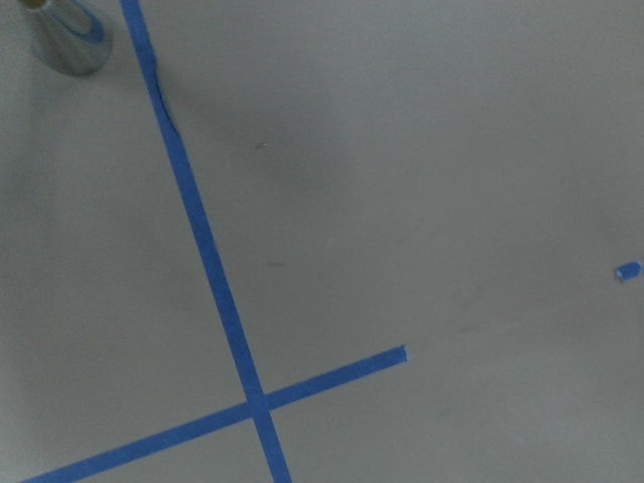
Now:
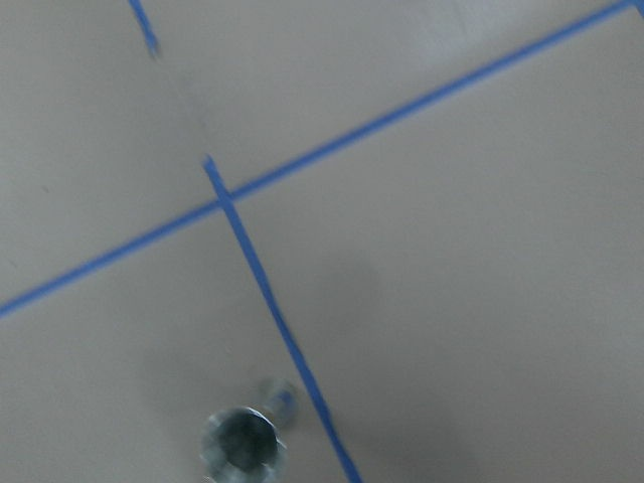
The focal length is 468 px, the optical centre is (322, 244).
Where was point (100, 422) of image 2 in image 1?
out of view
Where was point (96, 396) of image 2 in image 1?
out of view
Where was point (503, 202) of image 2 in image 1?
out of view
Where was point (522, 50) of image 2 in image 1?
out of view
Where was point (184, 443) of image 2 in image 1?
out of view
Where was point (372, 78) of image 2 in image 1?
out of view
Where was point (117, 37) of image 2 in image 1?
out of view
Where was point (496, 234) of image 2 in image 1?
out of view
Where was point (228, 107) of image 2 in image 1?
out of view
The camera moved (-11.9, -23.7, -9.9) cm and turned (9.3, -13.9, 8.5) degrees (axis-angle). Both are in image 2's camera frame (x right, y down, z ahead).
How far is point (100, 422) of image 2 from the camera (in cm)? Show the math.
Same point in image 1: out of view, so can't triangulate
Estimated depth ≈ 42.2 cm
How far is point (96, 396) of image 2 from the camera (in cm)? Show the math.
Same point in image 1: out of view, so can't triangulate
Estimated depth ≈ 42.5 cm
